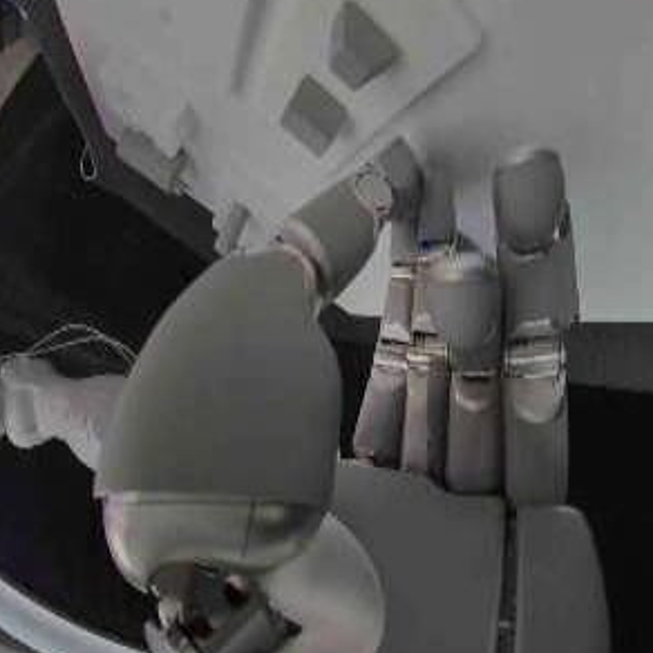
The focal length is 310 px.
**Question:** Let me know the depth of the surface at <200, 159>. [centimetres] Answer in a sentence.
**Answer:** Measured from the camera, the surface at <200, 159> is 23.1 cm away.

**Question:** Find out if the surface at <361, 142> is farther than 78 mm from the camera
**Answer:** yes

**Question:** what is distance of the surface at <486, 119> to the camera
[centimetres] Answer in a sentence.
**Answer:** The estimated depth of the surface at <486, 119> from the camera is 8.8 cm.

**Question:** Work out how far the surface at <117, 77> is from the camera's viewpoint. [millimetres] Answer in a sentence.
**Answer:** In this image, the depth of the surface at <117, 77> is roughly 153 mm.

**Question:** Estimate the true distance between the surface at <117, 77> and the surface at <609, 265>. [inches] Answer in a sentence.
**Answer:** The surface at <609, 265> lies at a distance from the surface at <117, 77> of about 12.1 in.

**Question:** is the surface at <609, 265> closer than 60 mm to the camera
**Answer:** no

